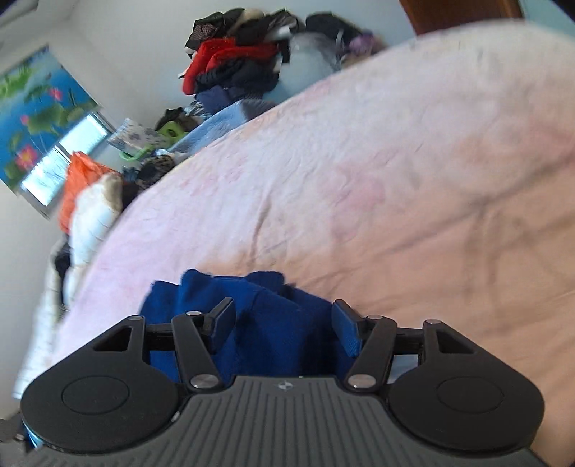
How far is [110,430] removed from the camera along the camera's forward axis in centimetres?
3.4

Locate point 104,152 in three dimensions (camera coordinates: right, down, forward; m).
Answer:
(-1.726, -0.831, 2.032)

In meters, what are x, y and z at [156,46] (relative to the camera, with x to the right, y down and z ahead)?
(-1.221, -1.826, 1.817)

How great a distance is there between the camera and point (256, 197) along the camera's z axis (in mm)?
313

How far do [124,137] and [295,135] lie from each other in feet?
7.247

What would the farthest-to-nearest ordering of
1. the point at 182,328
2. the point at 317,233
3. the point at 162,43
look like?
the point at 162,43 → the point at 317,233 → the point at 182,328

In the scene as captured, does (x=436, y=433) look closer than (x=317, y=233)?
Yes

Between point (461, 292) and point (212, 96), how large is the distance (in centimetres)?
168.3

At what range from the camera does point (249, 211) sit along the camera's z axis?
30.1cm

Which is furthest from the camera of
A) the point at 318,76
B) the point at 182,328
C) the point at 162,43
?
the point at 162,43

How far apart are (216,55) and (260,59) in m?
0.278

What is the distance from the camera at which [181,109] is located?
7.971ft

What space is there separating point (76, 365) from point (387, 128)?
11.66 inches

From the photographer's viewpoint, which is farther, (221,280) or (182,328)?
(221,280)

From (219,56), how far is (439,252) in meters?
1.658

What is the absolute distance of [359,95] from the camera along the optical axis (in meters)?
0.332

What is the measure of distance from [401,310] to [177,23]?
2.634m

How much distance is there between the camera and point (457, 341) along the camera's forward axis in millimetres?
70

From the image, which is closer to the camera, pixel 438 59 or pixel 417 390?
pixel 417 390

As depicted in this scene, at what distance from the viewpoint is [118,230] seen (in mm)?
668

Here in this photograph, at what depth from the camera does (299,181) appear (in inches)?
11.06

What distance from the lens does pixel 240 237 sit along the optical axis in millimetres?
279

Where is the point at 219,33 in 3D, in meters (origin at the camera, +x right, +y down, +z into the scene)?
(-0.428, -1.329, 1.317)
